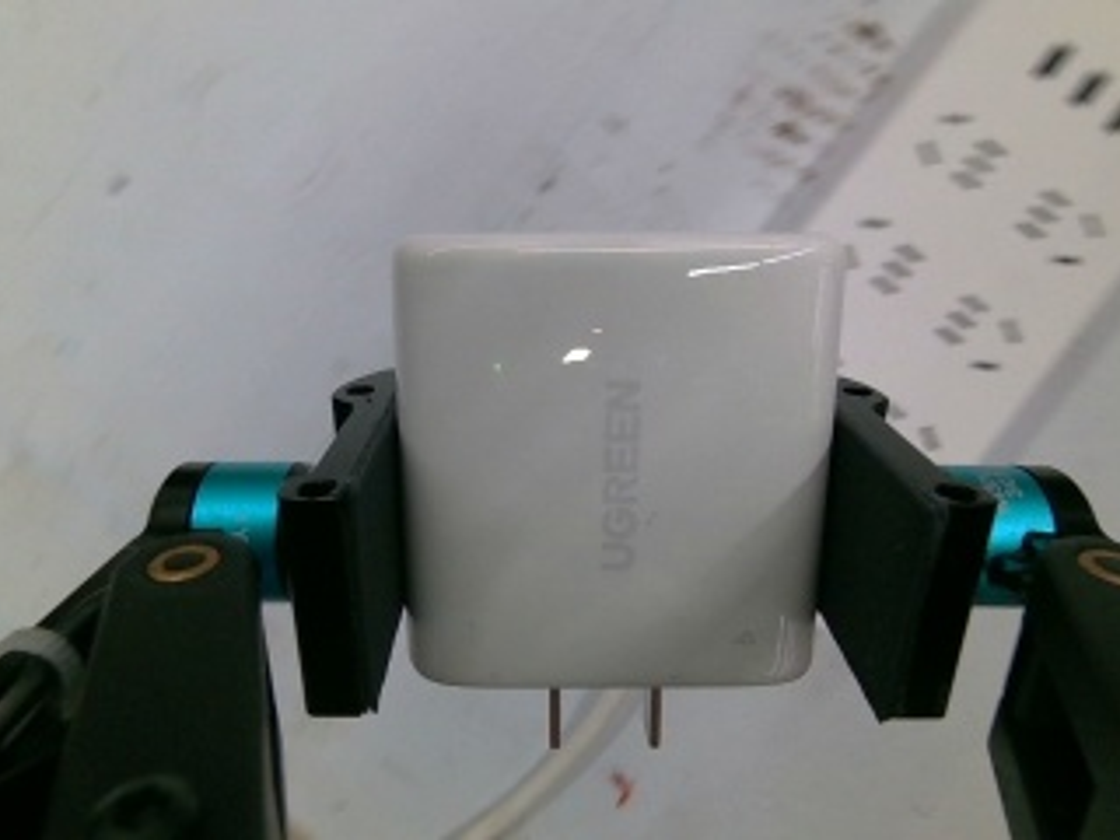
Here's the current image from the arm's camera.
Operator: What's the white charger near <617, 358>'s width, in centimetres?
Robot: 5.0
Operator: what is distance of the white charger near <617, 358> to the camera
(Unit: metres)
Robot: 0.086
